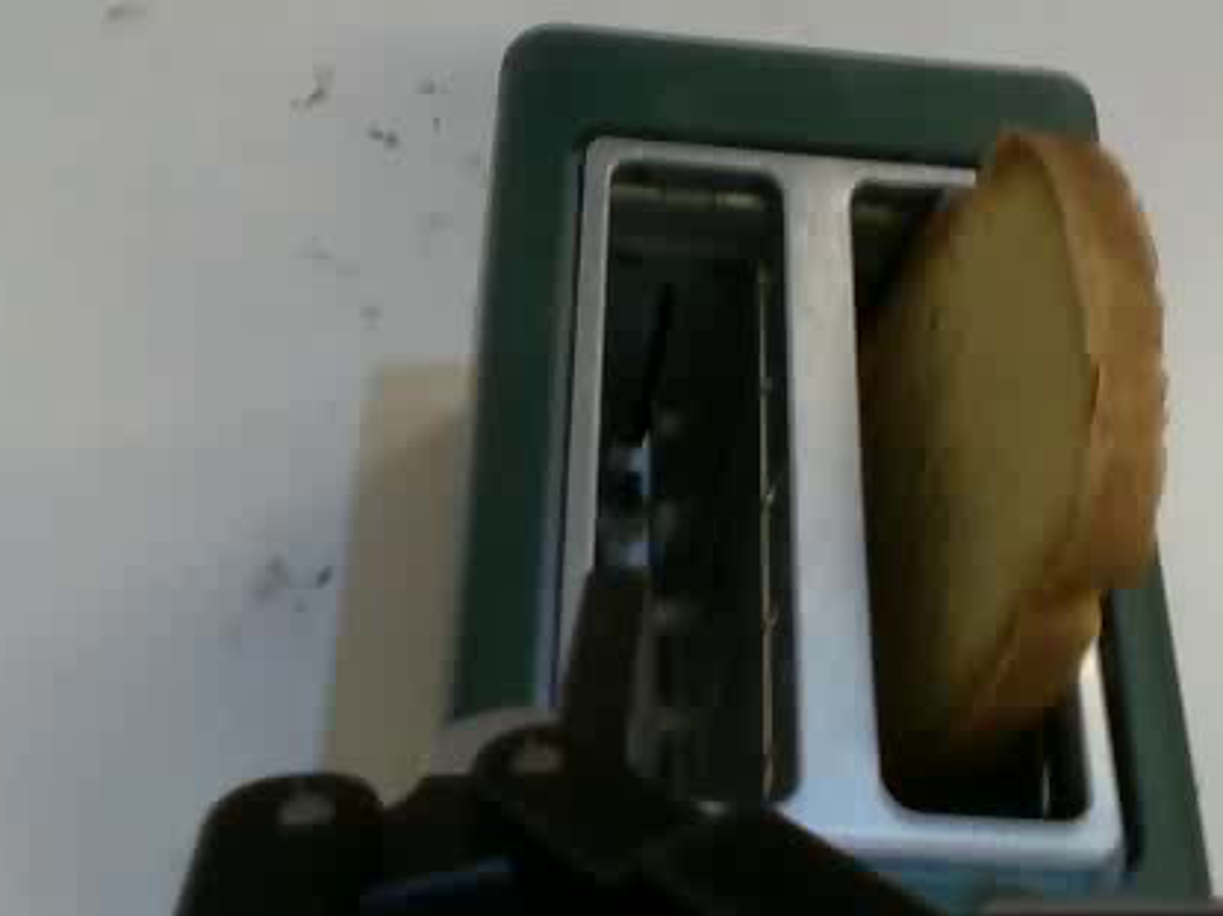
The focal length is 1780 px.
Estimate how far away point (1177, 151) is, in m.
0.57
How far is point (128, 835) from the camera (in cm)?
41.6
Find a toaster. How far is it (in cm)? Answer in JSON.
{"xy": [531, 484], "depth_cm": 31.2}
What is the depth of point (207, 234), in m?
0.51
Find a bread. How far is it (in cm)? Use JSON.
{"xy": [1027, 440], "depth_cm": 29.4}
